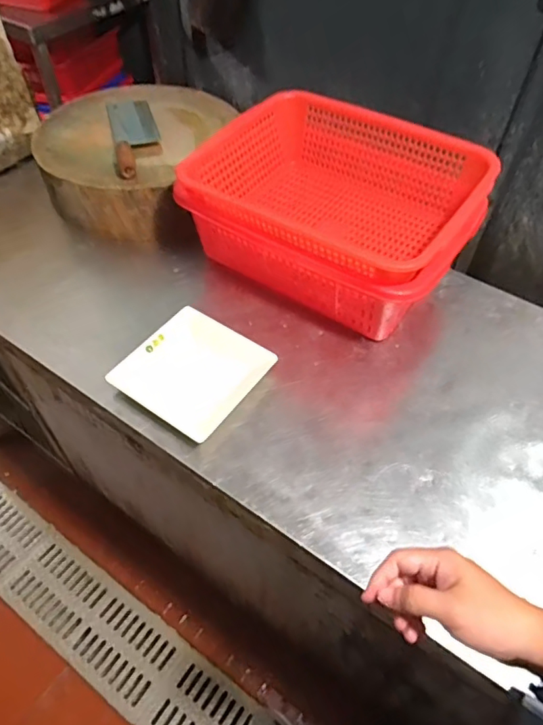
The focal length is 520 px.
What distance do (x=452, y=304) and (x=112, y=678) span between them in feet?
3.806

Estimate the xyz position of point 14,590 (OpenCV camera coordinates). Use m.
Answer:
(-0.676, 0.600, 1.363)

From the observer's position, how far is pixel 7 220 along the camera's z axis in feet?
3.509

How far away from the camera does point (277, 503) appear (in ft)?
2.228

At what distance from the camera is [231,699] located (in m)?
1.219

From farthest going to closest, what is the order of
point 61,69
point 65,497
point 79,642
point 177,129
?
point 61,69 > point 65,497 > point 79,642 > point 177,129

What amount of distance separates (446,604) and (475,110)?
164.0cm

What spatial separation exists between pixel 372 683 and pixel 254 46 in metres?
1.957

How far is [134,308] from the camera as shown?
905 mm

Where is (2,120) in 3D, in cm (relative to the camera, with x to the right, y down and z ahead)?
(-62.4, -56.1, 119.9)

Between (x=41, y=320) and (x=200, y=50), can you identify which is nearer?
(x=41, y=320)

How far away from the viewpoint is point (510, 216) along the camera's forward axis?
1750 mm

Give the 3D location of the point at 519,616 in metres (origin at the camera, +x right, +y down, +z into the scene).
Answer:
(0.185, 0.189, 0.386)

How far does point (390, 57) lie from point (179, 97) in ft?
2.963

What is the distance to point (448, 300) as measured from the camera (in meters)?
0.938

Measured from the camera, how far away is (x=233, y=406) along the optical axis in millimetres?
750

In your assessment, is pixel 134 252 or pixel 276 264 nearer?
pixel 276 264

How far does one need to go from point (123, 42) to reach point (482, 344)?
80.22 inches

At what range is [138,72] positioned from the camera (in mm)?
2212

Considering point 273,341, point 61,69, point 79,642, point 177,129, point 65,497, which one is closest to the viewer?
point 273,341

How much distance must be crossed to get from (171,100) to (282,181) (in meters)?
0.333

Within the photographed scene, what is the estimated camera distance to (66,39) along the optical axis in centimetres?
183.1
